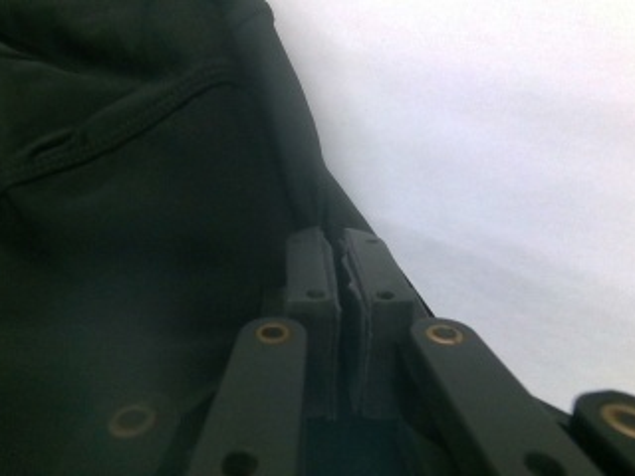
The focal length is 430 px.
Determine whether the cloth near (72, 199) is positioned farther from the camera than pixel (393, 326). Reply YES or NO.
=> YES.
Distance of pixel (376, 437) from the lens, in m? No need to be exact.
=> 0.09 m from the camera.
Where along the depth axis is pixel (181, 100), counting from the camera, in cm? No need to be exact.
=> That's 15 cm.
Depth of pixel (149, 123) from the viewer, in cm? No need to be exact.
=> About 15 cm from the camera.
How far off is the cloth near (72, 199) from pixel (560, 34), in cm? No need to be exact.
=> Somewhere around 18 cm.
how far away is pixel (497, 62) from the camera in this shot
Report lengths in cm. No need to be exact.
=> Roughly 16 cm from the viewpoint.
